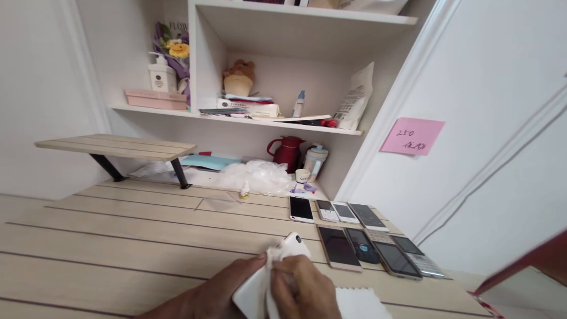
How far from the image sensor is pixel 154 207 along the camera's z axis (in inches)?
17.03

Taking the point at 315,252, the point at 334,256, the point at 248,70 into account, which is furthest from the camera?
the point at 334,256

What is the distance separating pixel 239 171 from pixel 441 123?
70.4cm

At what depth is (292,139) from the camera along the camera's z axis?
817 mm

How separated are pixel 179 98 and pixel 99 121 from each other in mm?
281

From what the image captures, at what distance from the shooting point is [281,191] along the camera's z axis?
65.2 centimetres

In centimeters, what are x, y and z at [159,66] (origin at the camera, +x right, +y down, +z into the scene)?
(-49.9, -49.6, 57.9)

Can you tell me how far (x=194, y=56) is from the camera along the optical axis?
41.8cm

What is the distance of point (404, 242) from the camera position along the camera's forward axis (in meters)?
0.481

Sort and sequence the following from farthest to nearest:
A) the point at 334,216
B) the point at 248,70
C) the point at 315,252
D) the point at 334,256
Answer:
the point at 334,256 > the point at 248,70 > the point at 334,216 > the point at 315,252

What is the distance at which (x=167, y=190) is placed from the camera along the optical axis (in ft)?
1.715

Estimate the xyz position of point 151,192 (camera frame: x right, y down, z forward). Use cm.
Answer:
(-45.3, 15.2, 49.5)

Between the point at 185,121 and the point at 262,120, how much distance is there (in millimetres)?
700

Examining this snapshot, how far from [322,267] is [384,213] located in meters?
0.477

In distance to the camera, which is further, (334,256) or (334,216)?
(334,256)

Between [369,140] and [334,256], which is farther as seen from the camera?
[334,256]

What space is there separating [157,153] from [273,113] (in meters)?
0.488

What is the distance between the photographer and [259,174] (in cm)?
68.7

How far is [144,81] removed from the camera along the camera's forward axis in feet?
1.869

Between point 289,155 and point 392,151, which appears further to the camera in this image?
point 289,155

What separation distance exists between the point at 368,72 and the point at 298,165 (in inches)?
21.77

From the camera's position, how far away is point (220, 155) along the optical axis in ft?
3.026

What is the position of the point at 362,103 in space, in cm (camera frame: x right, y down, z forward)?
(23.4, -22.7, 53.1)
